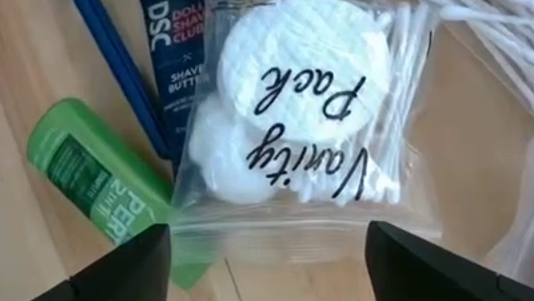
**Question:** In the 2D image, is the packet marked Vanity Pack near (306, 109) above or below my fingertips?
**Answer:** Above

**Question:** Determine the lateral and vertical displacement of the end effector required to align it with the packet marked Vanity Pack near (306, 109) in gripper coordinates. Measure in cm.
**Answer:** Right: 1.3 cm / up: 2.3 cm

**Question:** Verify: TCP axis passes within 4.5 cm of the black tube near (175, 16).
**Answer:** No

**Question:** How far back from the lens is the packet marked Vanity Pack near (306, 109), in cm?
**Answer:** 15.1 cm

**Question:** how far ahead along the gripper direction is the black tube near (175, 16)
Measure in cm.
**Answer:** 10.7 cm

